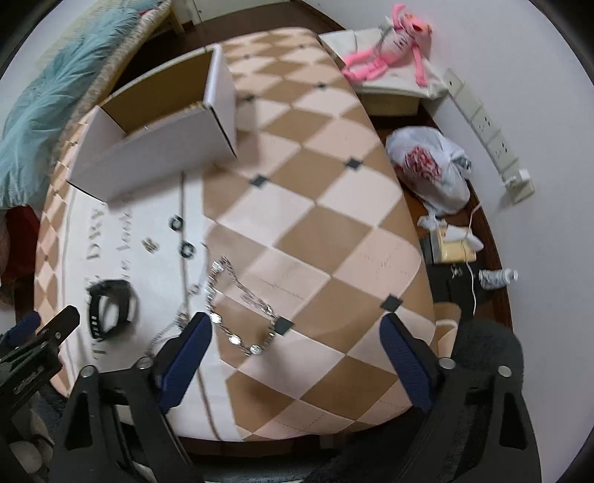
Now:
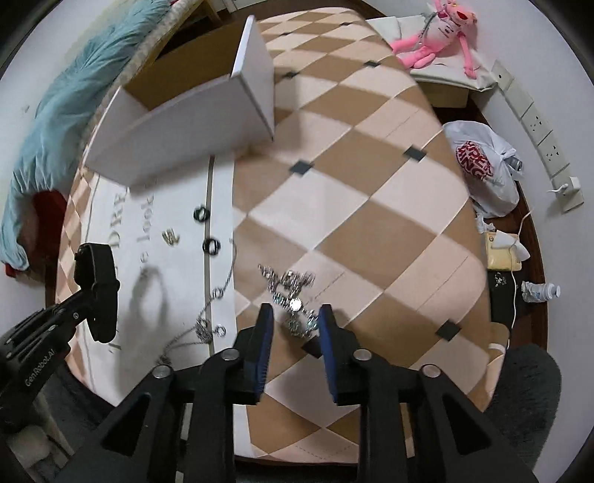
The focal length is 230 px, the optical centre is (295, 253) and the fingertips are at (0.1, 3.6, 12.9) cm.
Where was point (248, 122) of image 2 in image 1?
[215, 144]
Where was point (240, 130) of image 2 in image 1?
[207, 151]
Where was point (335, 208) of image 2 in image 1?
[287, 213]
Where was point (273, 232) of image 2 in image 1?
[238, 235]
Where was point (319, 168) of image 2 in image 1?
[273, 181]
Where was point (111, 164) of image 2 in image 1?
[91, 182]
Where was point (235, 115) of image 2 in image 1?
[204, 139]
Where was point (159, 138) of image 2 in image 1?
[139, 158]
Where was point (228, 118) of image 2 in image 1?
[199, 141]
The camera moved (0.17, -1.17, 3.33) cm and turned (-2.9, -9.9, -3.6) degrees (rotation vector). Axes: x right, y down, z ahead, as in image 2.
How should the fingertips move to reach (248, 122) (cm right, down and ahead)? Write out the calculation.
In image 1: (215, 144)
Lens distortion: too large to triangulate
Estimated depth ≈ 14.3 cm
Right of the camera ≈ -3.4 cm
Down from the camera ≈ -9.4 cm
From the fingertips = (right, down, depth) - fingertips = (-3.4, -9.4, 14.3) - (0.1, 3.6, 12.9) = (-3.5, -13.0, 1.4) cm
Between the fingers? no
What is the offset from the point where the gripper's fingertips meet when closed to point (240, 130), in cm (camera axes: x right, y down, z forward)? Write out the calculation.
In image 1: (207, 151)
Lens distortion: too large to triangulate
Estimated depth ≈ 15.1 cm
Right of the camera ≈ -4.1 cm
Down from the camera ≈ -9.2 cm
From the fingertips = (right, down, depth) - fingertips = (-4.1, -9.2, 15.1) - (0.1, 3.6, 12.9) = (-4.2, -12.8, 2.2) cm
Between the fingers? no
